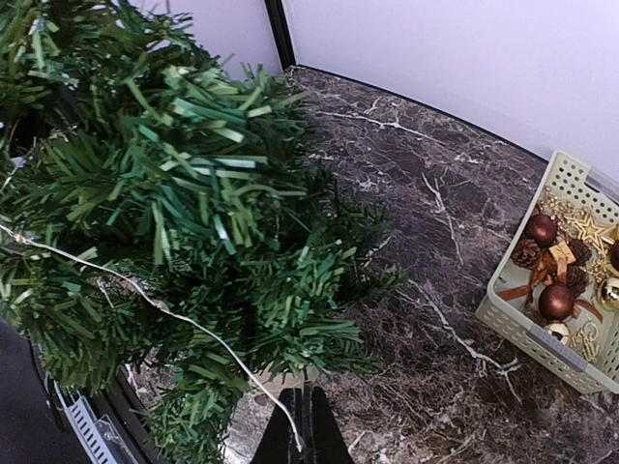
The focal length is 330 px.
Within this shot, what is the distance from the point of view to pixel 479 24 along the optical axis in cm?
41.9

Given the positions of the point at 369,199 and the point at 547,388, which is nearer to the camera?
the point at 547,388

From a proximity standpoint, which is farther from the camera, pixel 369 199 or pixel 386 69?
pixel 386 69

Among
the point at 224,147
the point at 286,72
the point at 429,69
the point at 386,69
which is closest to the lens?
the point at 224,147

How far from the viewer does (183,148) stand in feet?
0.270

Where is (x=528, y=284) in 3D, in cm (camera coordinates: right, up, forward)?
(29.8, -6.8, 36.0)

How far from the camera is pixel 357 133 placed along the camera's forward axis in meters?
0.580

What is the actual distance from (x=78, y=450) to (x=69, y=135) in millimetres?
480

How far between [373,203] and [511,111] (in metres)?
0.325

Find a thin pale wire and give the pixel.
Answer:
(155, 303)

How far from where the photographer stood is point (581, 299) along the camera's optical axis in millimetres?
324

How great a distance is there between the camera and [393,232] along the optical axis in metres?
0.453

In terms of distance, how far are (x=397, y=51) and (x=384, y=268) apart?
0.448 metres

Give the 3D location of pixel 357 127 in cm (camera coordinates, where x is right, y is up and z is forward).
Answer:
(10.6, 19.8, 59.3)

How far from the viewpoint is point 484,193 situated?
460mm

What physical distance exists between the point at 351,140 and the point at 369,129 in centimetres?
4.7

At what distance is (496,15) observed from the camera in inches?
15.16

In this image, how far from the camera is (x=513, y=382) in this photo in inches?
12.06
